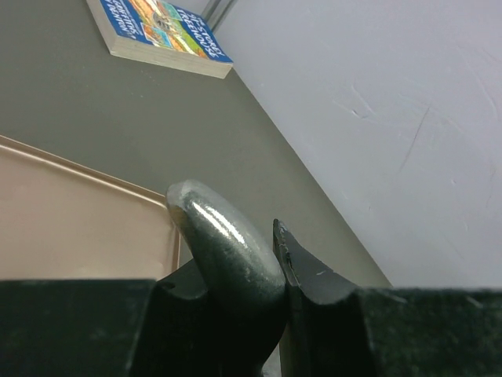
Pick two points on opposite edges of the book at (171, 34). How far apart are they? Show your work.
Real span ≈ 19.5 cm
Edge pixels: (94, 18), (218, 44)
Apparent span = sqrt((218 - 94)^2 + (44 - 18)^2) = 127 px
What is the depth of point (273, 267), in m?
0.071
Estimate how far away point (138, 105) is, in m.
0.366
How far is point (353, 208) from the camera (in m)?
0.557
